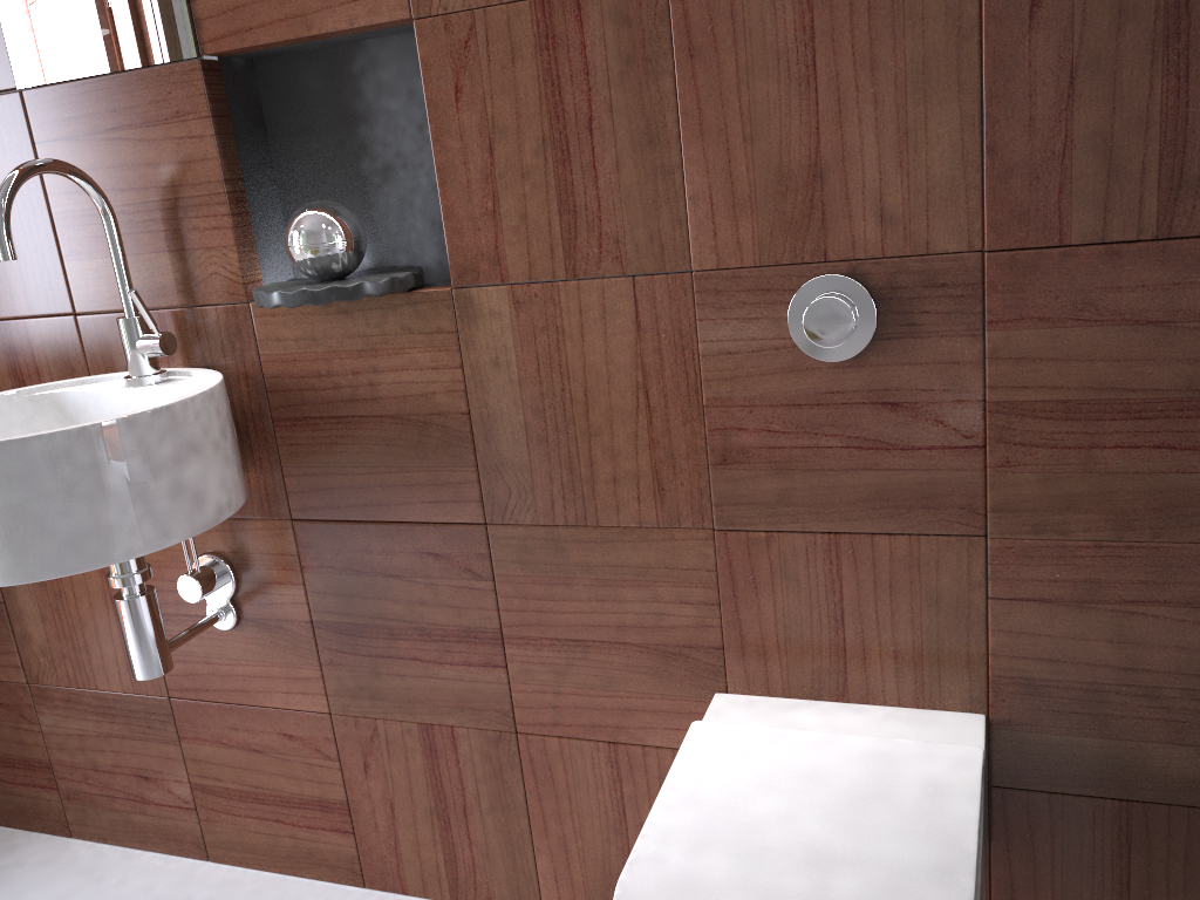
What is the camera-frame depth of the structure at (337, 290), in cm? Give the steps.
Opposite edges: (252, 297), (424, 279)
True size across the line of sight ≈ 22.8 cm
Size in pixels = √((424 − 252)² + (297 − 279)²) = 173 px
Focal length ≈ 1040 px
Depth = focal length × true size ÷ size in pixels = 1040 × 22.8 ÷ 173 = 137.1 cm
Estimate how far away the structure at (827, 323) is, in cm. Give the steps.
Opposite edges: (787, 318), (876, 318)
True size across the line of sight ≈ 9.7 cm
Size in pixels = 876 − 787 = 89 px
Depth = focal length × true size ÷ size in pixels = 1040 × 9.7 ÷ 89 = 113.3 cm
